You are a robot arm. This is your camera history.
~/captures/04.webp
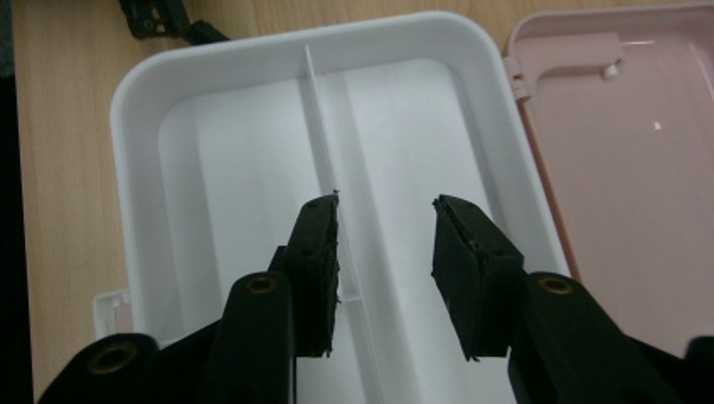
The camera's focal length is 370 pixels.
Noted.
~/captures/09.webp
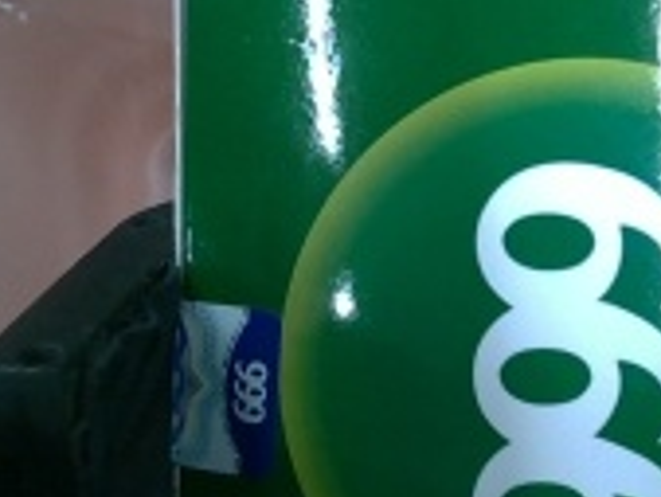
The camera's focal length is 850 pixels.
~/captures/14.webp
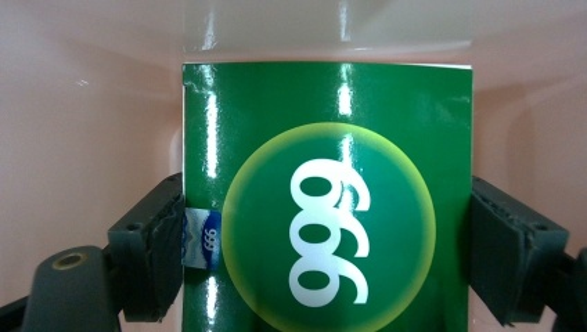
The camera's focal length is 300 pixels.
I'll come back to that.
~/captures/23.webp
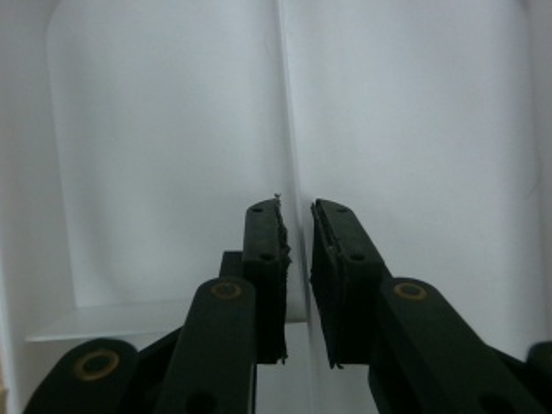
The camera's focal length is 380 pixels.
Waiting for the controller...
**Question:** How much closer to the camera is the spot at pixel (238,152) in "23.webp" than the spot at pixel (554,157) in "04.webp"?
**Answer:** 2.9 inches

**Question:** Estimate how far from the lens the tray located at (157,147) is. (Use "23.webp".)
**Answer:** Around 4.9 inches

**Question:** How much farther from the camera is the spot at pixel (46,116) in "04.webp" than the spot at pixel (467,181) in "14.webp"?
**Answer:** 7.6 inches

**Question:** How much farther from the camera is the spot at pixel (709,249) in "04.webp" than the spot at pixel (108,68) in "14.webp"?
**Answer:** 1.2 inches

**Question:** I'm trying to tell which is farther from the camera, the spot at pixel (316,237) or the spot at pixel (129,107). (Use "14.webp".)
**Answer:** The spot at pixel (129,107)

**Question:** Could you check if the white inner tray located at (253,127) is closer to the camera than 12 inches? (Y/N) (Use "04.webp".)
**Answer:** Y

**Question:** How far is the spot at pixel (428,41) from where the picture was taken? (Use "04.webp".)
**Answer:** Around 6.6 inches

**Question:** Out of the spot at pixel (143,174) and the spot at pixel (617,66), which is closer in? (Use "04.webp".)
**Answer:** The spot at pixel (143,174)

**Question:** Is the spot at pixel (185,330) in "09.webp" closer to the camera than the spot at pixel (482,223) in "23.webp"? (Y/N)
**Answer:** Y

